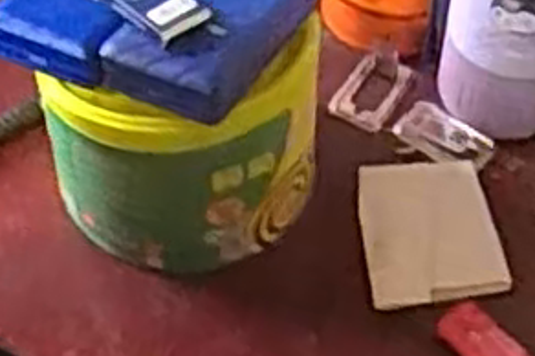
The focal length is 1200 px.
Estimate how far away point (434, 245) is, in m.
0.613
